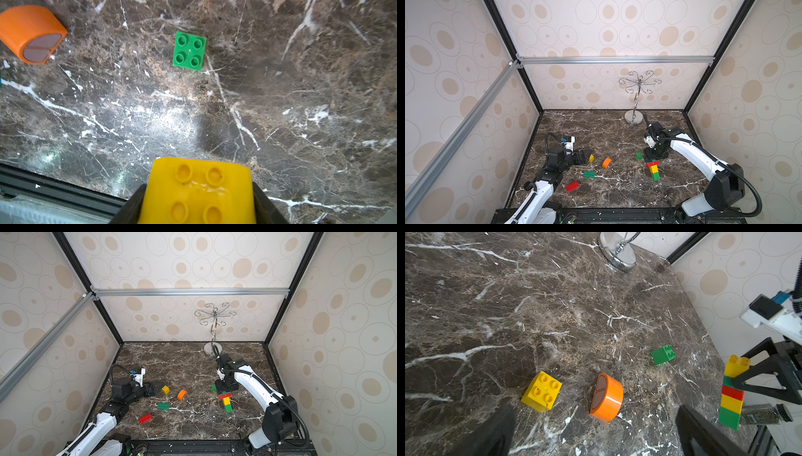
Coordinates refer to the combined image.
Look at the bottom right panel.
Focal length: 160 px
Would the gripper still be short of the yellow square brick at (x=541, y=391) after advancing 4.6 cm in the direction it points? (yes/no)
Yes.
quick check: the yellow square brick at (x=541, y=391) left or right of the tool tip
Left.
